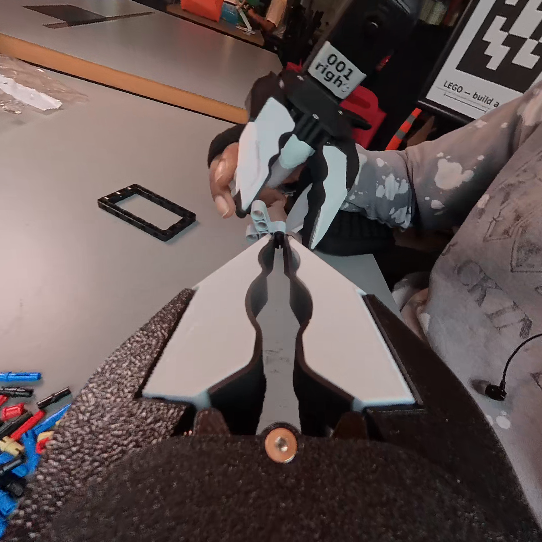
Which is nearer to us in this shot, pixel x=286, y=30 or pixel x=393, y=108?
Pixel x=393, y=108.

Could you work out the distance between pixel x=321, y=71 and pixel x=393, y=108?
95.8 cm.

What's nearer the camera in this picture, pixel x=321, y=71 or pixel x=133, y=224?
Pixel x=321, y=71.

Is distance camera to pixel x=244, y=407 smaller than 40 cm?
Yes.

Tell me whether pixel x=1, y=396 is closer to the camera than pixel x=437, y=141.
Yes.

